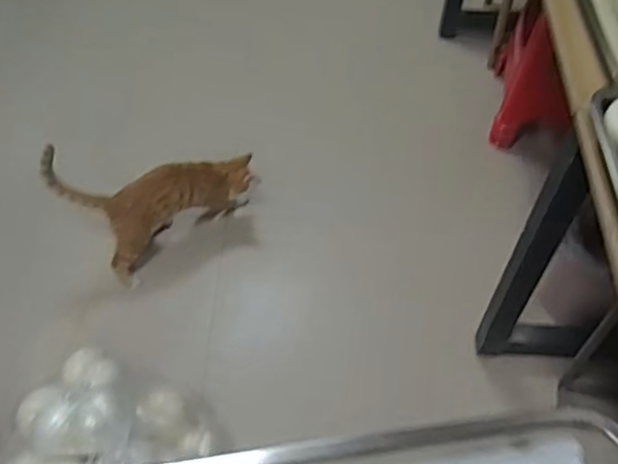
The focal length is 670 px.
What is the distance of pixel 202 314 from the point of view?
1.570 m

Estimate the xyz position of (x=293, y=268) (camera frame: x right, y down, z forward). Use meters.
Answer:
(-0.037, 0.086, 1.584)

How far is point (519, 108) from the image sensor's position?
1803 mm

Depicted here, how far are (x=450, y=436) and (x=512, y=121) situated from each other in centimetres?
150.0

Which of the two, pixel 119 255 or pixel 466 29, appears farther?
pixel 466 29

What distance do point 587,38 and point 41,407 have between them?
41.72 inches

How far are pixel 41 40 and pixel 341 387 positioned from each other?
1600mm

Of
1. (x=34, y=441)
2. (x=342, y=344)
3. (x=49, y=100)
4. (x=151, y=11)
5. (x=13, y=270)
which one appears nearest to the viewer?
(x=34, y=441)

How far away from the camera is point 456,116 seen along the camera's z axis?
2.003 meters

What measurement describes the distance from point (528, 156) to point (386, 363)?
2.423 feet

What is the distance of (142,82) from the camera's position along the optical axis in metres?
2.232

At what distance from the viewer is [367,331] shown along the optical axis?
4.858 feet

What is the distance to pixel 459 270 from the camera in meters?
1.482

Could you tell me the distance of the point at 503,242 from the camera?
1.481 metres

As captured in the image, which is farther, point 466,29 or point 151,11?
point 151,11

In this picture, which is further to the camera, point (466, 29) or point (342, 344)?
point (466, 29)

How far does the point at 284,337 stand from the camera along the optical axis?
1518mm

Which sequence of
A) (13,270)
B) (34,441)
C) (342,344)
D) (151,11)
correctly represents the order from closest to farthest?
(34,441) < (342,344) < (13,270) < (151,11)

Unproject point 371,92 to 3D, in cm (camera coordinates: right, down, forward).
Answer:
(19.4, -43.3, 207.8)

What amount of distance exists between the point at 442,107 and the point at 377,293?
0.768 metres

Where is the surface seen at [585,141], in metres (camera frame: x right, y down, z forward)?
(0.365, -0.120, 0.889)

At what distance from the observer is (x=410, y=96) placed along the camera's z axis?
2030mm

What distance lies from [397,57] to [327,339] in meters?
1.075
